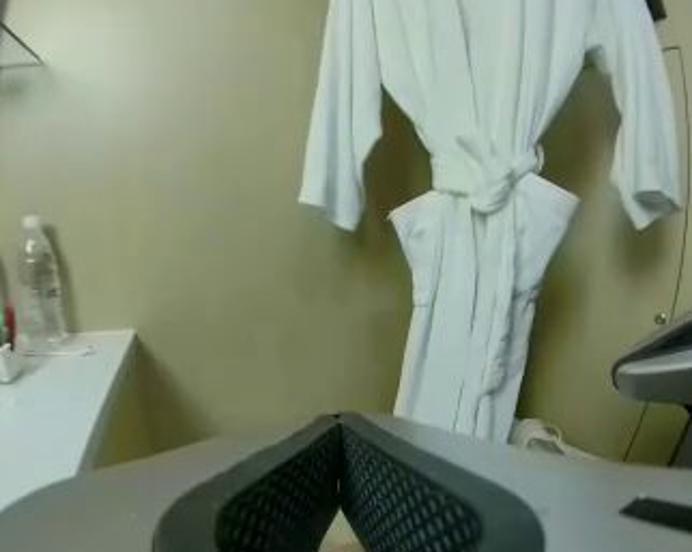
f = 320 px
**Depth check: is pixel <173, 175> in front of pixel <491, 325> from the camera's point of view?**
no

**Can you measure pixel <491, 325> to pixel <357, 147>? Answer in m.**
Estimated: 0.325 m.

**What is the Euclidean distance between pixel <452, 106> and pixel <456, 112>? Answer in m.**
Close to 0.012 m.

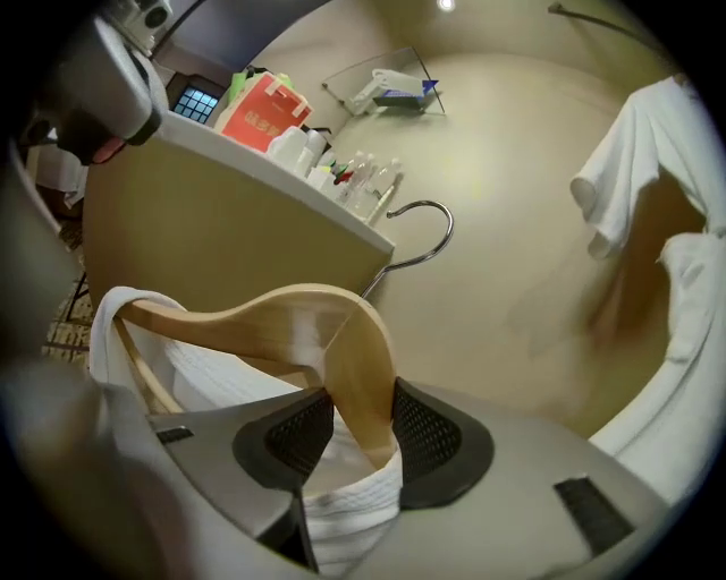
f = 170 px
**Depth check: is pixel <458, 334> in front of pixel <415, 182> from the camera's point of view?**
yes

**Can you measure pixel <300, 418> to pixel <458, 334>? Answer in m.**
Estimated: 0.343 m.

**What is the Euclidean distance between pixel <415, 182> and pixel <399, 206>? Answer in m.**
Close to 0.086 m.

